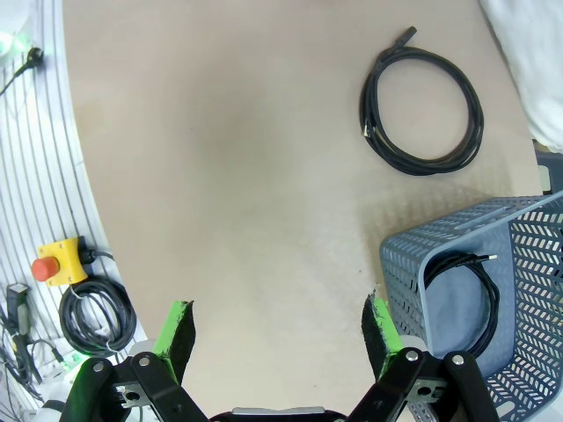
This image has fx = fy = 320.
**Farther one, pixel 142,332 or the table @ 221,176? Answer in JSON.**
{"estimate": "pixel 142,332"}

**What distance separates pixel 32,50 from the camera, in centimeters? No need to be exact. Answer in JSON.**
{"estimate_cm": 41}

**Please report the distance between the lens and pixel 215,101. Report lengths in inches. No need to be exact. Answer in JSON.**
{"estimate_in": 13}

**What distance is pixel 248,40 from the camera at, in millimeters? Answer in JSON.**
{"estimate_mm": 331}

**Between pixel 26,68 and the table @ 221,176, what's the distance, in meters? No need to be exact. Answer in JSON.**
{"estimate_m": 0.50}

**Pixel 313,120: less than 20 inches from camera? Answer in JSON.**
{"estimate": true}

